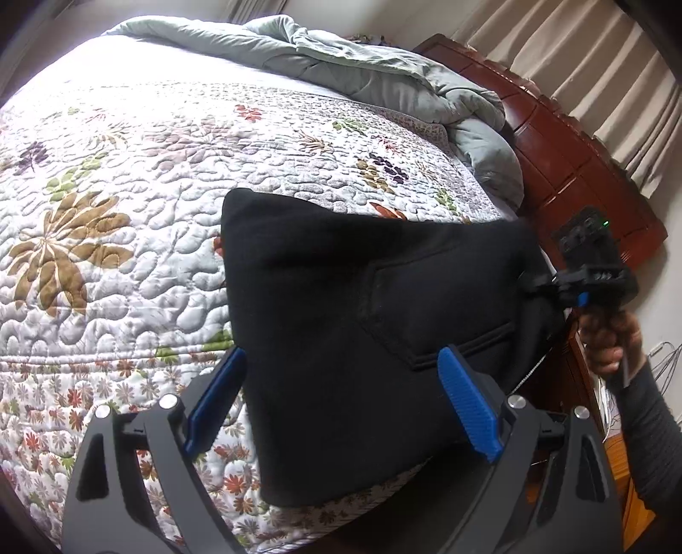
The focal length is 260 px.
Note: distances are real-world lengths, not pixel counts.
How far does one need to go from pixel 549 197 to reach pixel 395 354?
1133 mm

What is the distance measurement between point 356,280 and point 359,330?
0.140 ft

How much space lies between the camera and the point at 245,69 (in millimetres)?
592

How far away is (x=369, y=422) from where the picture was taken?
0.148 metres

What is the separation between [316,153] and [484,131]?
74.8 centimetres

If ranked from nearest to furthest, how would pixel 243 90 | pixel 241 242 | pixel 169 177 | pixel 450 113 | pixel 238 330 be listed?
pixel 238 330
pixel 241 242
pixel 169 177
pixel 243 90
pixel 450 113

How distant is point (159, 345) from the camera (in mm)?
144

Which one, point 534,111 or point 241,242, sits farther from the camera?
point 534,111

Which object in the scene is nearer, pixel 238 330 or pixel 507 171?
pixel 238 330

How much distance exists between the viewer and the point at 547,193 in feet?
2.702

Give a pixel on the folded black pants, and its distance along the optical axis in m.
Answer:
(375, 324), 0.193 m

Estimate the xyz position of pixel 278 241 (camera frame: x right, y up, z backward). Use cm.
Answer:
(-4.9, 2.9, -19.2)

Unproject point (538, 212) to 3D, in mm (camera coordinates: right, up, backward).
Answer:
(836, 288, -861)

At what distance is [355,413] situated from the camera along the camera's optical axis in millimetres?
150

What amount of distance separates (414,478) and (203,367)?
0.196 meters

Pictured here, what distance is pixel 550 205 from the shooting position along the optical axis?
82.1cm

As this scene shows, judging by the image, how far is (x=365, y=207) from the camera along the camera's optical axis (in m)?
0.335

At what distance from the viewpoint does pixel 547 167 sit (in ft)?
2.662
